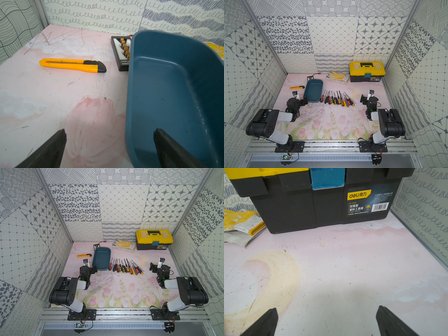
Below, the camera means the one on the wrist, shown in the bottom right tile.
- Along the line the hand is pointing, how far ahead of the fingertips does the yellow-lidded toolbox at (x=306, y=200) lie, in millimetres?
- Approx. 196mm.
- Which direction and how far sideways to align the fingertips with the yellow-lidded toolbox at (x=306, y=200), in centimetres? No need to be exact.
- Something like 4cm to the left.
